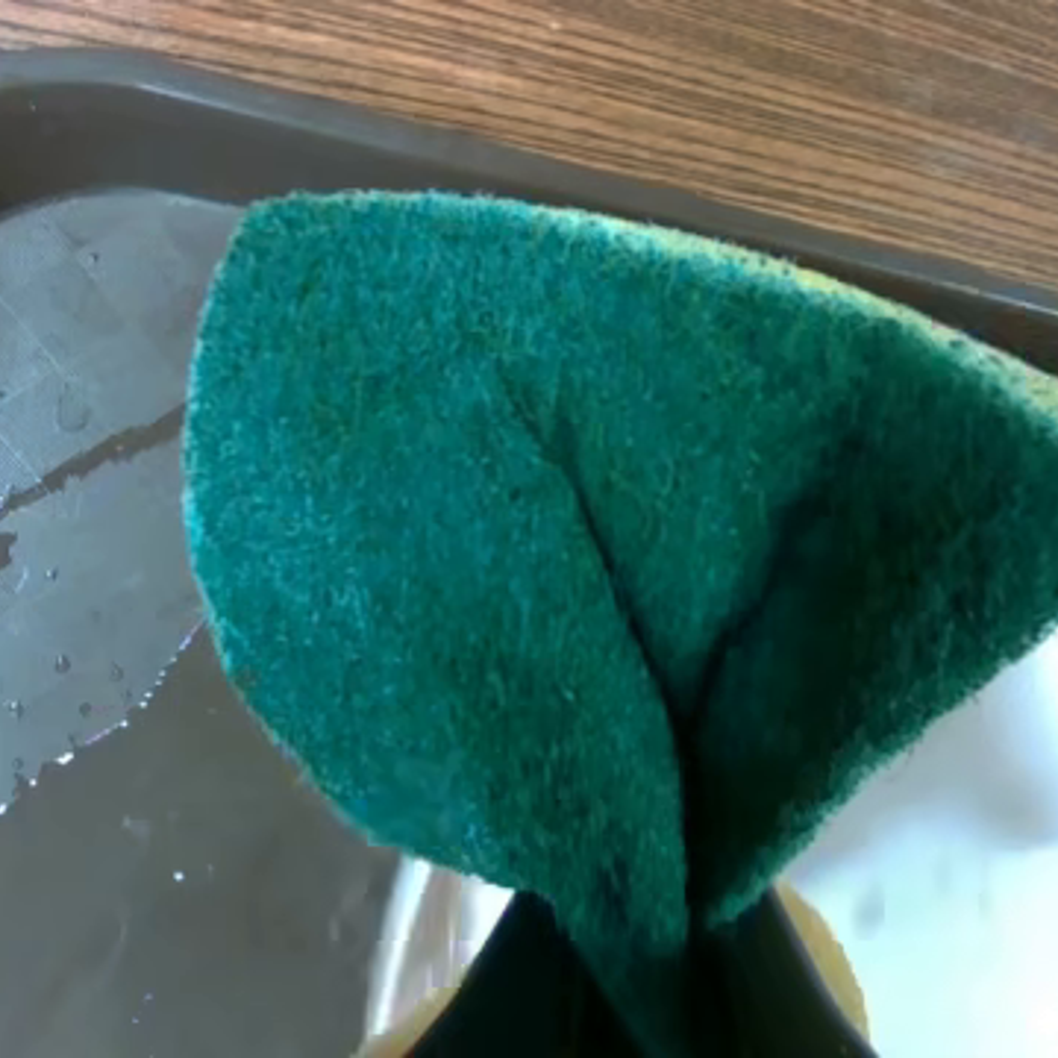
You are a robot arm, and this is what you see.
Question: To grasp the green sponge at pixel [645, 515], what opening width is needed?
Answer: about 6.5 centimetres

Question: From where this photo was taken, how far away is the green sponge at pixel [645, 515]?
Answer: about 7.5 centimetres

